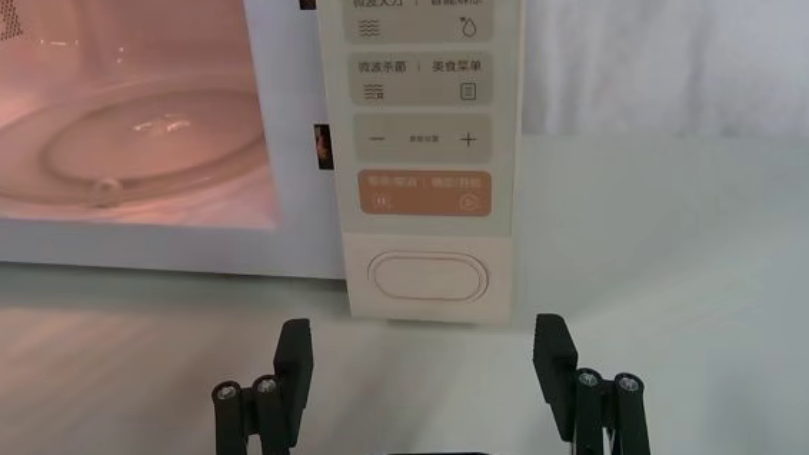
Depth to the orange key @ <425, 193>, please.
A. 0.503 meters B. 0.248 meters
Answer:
B
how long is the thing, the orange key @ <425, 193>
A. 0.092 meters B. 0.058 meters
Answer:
B
